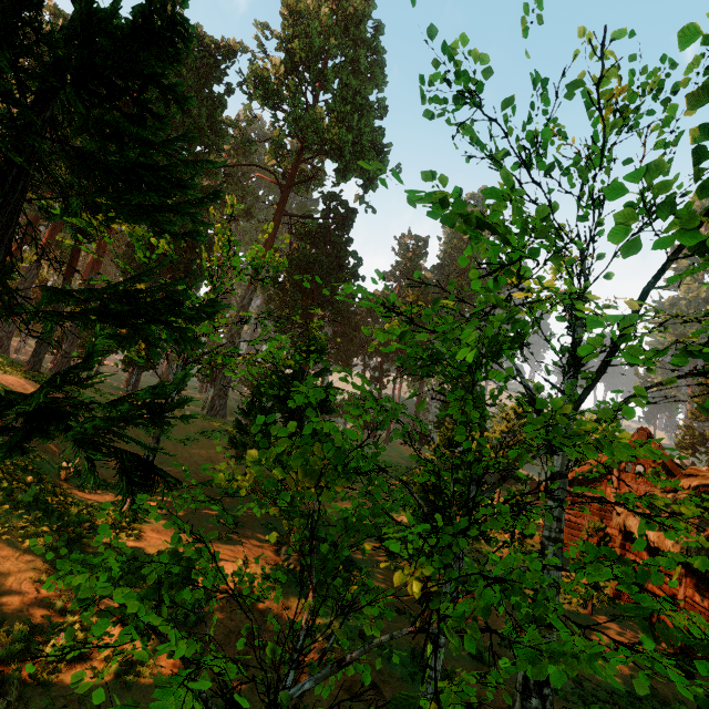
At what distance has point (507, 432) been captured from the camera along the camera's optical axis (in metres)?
31.6

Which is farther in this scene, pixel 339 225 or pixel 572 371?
pixel 339 225

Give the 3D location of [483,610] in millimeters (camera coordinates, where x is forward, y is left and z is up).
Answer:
(2744, -999, -1985)

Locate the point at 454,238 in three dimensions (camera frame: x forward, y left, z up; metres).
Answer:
(64.75, -18.31, 21.14)

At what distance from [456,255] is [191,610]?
6581 centimetres

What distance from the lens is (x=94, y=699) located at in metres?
2.65

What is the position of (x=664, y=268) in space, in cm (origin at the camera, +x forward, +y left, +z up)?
(561, -490, 136)

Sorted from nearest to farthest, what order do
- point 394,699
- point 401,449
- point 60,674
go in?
point 394,699 → point 60,674 → point 401,449

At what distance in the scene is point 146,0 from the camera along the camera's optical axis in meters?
4.51

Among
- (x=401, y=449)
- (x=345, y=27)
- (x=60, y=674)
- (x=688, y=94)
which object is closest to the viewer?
(x=688, y=94)

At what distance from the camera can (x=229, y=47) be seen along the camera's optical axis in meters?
36.3

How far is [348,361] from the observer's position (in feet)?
184

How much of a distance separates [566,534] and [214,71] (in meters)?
50.4

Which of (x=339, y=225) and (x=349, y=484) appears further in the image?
(x=339, y=225)

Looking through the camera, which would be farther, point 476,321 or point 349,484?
point 349,484

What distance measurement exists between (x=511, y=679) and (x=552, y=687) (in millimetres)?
2844

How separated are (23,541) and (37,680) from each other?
4016 mm

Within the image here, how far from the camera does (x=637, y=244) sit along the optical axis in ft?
17.9

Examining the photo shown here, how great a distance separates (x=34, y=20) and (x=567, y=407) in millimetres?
8252

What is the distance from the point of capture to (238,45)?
119ft

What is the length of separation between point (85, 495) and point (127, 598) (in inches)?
590

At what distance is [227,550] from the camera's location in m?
12.1

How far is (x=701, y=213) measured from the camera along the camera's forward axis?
4.85 meters
